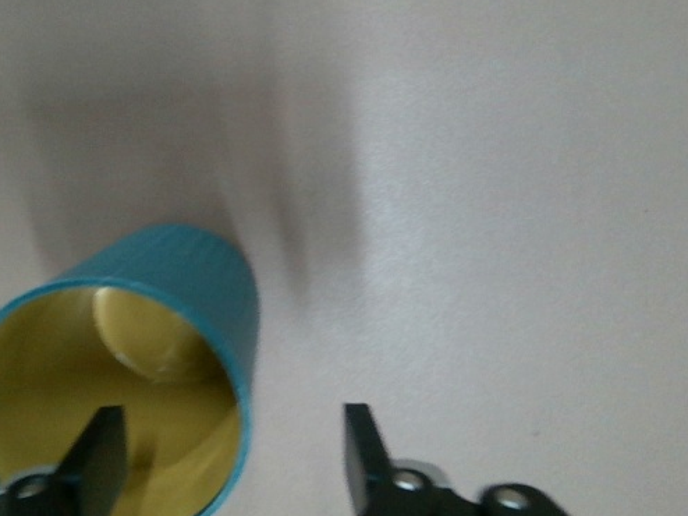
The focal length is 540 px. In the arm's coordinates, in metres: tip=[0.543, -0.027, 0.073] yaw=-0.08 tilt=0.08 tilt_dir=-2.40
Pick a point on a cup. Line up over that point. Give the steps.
Cup: pixel (197, 278)
Where the gripper would land: (233, 427)
Gap right in the picture ~ -0.011 m
Gap up in the picture ~ 0.045 m
Picture right, in the arm's axes = (cos(yaw), sin(yaw)) = (cos(-0.08), sin(-0.08)) = (0.997, -0.080)
Picture up, in the arm's axes = (-sin(yaw), cos(yaw)) = (0.080, 0.997)
Move = gap right * picture right + gap up * picture up = -0.011 * (0.997, -0.080) + 0.045 * (0.080, 0.997) = (-0.007, 0.046) m
New position = tip + move = (0.543, -0.027) + (-0.007, 0.046) = (0.536, 0.019) m
Length of the move = sqrt((-0.007)**2 + 0.046**2) = 0.047 m
Already lined up (within 0.02 m)? 0.047 >= 0.02, so no
